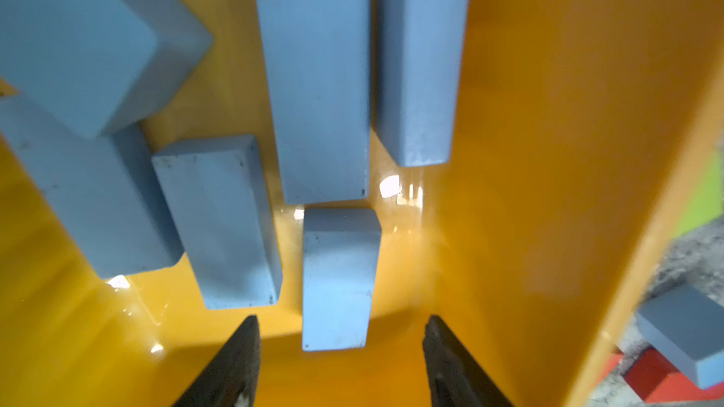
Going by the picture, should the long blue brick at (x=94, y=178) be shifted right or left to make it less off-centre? right
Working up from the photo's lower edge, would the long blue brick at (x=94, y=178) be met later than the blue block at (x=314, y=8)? no
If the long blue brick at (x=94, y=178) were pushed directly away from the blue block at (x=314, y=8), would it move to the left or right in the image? left
